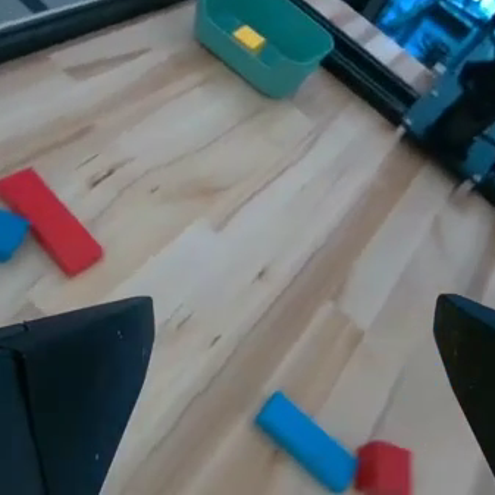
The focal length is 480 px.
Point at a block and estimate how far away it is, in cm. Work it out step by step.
Position in the image: (284, 422)
Edge pixels: (294, 458), (321, 428)
Apparent span = sqrt((321 - 294)**2 + (458 - 428)**2) = 40 px
Real span ~ 2.7 cm
Depth = focal length * real span / apparent span = 480 * 2.7 / 40 = 32.4 cm
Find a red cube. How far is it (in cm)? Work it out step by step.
Position in the image: (375, 456)
Edge pixels: (357, 467), (410, 467)
Apparent span = 410 - 357 = 53 px
Real span ~ 3.6 cm
Depth = focal length * real span / apparent span = 480 * 3.6 / 53 = 32.6 cm
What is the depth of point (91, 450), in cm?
7.6
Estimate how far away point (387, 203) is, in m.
0.527
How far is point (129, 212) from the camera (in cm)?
39.5
